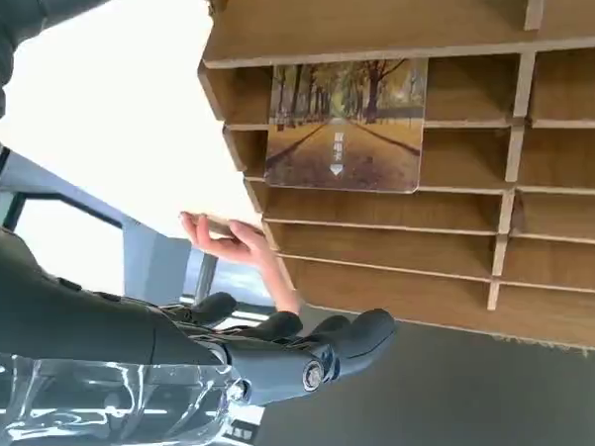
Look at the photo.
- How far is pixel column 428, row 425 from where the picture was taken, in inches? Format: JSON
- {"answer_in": 10.7}
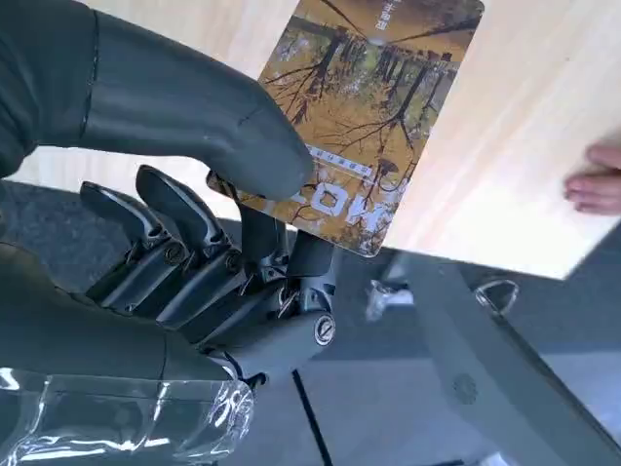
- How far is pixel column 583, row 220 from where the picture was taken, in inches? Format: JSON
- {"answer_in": 19.0}
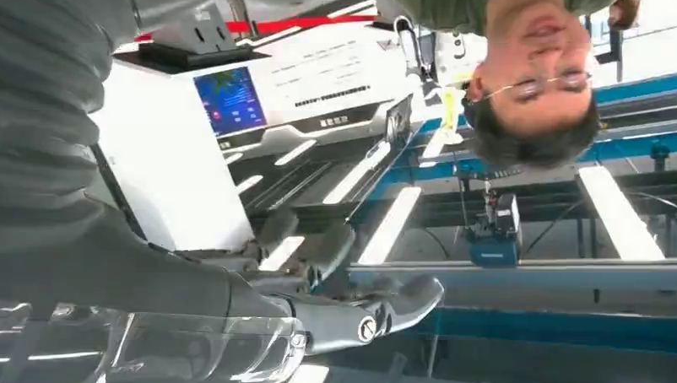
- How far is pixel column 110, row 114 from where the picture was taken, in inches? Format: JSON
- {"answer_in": 110.3}
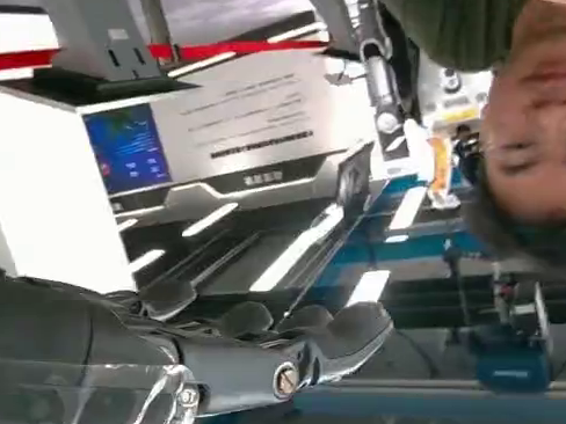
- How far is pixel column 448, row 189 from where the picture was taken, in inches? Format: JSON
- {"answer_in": 78.0}
